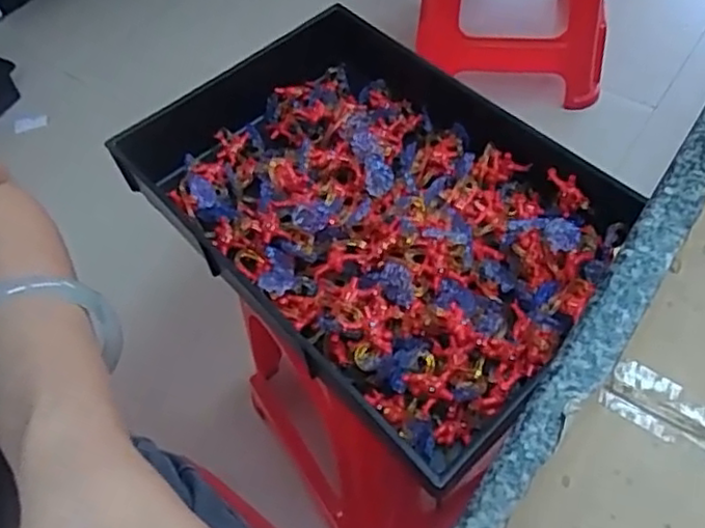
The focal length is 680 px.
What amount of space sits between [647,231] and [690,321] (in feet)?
0.216

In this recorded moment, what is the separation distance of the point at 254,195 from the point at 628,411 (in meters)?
0.501

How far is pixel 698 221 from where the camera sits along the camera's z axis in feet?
1.273

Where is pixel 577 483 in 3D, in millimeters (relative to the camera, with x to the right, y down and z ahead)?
(103, 100, 312)

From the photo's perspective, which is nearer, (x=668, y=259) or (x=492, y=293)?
(x=668, y=259)

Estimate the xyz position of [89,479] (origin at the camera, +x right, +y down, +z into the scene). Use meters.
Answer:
(-0.070, 0.058, 0.191)

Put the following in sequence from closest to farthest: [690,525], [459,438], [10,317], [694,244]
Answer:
[10,317] → [690,525] → [694,244] → [459,438]

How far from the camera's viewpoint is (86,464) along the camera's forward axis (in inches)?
7.69

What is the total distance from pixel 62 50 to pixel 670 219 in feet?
6.644

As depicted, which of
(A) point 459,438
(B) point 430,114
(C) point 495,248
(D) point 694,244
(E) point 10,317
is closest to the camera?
(E) point 10,317

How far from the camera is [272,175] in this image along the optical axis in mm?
699

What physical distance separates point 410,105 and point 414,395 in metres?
0.375

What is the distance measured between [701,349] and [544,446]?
3.74 inches

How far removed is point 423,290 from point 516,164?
199 mm

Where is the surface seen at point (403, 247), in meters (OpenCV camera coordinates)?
(0.046, -0.016, 0.614)

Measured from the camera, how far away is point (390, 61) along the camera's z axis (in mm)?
788

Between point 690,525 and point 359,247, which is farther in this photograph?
point 359,247

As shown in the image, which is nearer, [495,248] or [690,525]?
[690,525]

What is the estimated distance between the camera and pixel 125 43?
206.8cm

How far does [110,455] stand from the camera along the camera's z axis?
199mm

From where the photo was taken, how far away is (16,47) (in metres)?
2.003

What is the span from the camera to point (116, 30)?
2.098 meters

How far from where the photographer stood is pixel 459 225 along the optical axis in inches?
24.08
